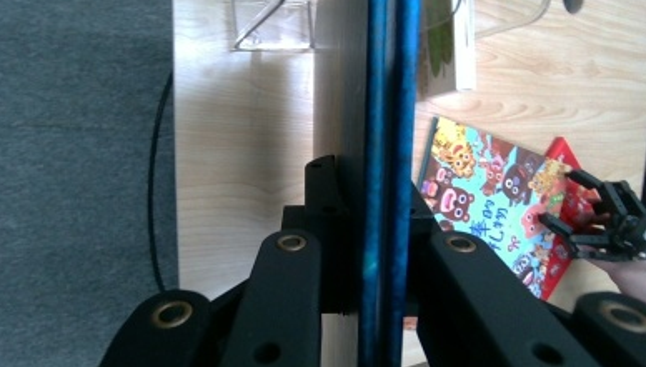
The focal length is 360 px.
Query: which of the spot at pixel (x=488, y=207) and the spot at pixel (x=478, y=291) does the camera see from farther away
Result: Of the pair the spot at pixel (x=488, y=207) and the spot at pixel (x=478, y=291), the one farther out is the spot at pixel (x=488, y=207).
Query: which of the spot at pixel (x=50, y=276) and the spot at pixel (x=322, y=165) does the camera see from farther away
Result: Of the pair the spot at pixel (x=50, y=276) and the spot at pixel (x=322, y=165), the one farther out is the spot at pixel (x=50, y=276).
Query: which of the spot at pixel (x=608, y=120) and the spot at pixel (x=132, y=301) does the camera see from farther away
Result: Of the pair the spot at pixel (x=608, y=120) and the spot at pixel (x=132, y=301), the one farther out is the spot at pixel (x=132, y=301).
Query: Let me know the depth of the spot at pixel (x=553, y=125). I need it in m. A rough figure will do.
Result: In this image, the depth of the spot at pixel (x=553, y=125) is roughly 0.55 metres.
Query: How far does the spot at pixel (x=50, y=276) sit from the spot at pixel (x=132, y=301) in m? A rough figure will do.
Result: Going straight from the spot at pixel (x=132, y=301) to the spot at pixel (x=50, y=276) covers 0.19 metres.
